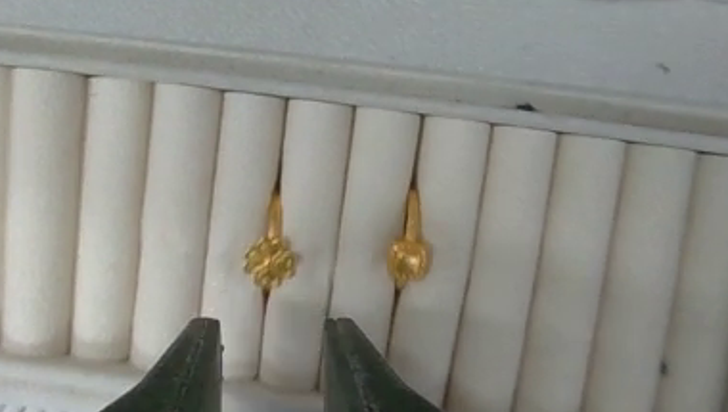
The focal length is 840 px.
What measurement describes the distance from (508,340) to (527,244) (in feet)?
0.06

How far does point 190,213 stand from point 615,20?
3.42 inches

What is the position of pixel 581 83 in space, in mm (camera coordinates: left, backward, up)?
(-37, -152, 21)

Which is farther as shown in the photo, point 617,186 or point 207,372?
point 617,186

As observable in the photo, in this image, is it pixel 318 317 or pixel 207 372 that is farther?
pixel 318 317

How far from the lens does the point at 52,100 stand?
0.17 m

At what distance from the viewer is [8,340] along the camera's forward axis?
165 millimetres

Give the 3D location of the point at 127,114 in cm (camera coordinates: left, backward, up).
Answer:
(4.8, -16.5, 1.9)

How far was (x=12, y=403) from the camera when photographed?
0.16 meters

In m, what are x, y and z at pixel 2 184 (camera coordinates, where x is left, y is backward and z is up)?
(0.075, -0.167, 0.004)

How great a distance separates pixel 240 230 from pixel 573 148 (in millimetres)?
67

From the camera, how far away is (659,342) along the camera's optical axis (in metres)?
0.17

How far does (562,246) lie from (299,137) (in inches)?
2.19

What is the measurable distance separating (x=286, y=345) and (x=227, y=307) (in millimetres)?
14

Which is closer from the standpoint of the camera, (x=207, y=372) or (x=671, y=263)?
(x=207, y=372)

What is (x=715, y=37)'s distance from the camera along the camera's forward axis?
0.15 metres

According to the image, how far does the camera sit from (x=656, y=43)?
15.2 centimetres

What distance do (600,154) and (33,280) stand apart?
116 millimetres

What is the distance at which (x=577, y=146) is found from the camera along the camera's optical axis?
0.17 m

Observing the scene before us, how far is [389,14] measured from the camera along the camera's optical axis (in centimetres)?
15.2

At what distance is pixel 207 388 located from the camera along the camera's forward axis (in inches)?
4.71
